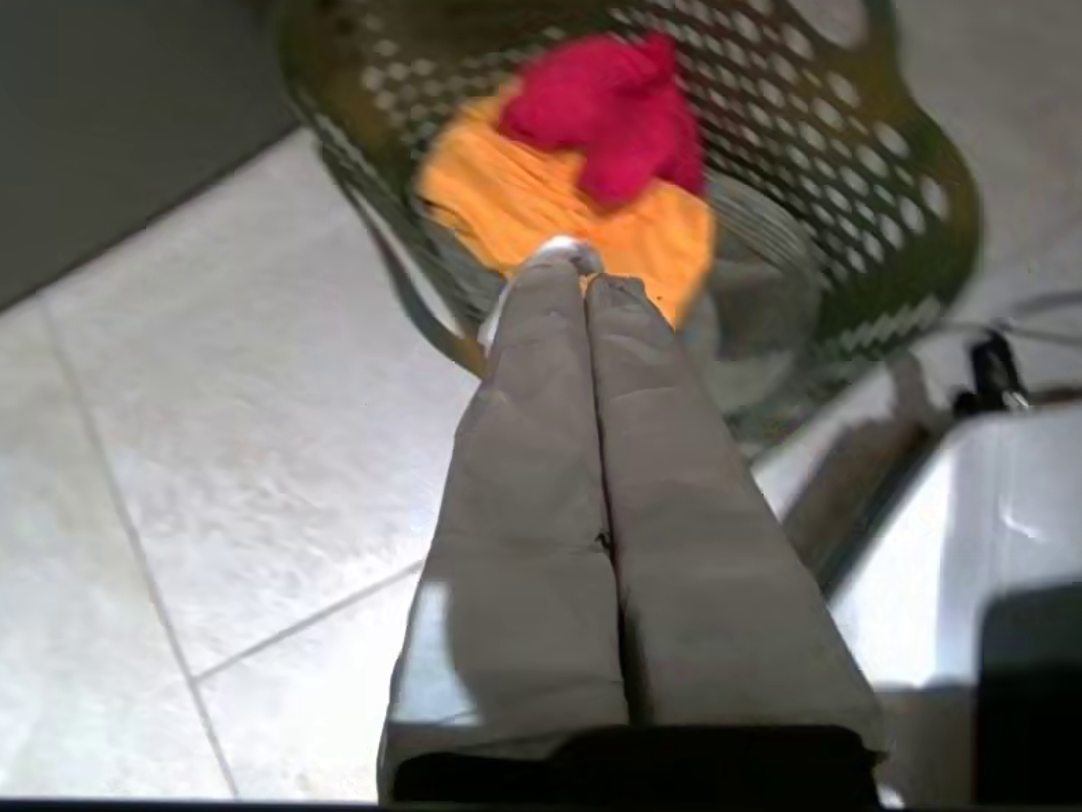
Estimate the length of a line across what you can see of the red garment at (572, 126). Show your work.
Physical size ≈ 13.2 cm
Edge pixels: (509, 136), (687, 108)
Size in the image = √((687 - 509)² + (136 - 108)²) = 180 px
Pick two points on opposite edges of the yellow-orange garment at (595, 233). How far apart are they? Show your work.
Physical size ≈ 22.7 cm
Edge pixels: (434, 148), (699, 288)
Size in the image = √((699 - 434)² + (288 - 148)²) = 300 px
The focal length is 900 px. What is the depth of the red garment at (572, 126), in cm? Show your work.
Distance = focal length × physical size / size in the image = 900 × 13.2 / 180 = 66.0 cm
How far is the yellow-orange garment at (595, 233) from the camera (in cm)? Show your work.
Distance = focal length × physical size / size in the image = 900 × 22.7 / 300 = 68.1 cm
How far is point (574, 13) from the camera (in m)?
0.689
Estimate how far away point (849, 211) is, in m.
0.569
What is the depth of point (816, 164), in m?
0.569
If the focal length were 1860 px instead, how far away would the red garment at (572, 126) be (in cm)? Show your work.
Distance = focal length × physical size / size in the image = 1860 × 13.2 / 180 = 136.4 cm
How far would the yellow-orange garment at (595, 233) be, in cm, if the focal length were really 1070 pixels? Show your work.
Distance = focal length × physical size / size in the image = 1070 × 22.7 / 300 = 81.0 cm
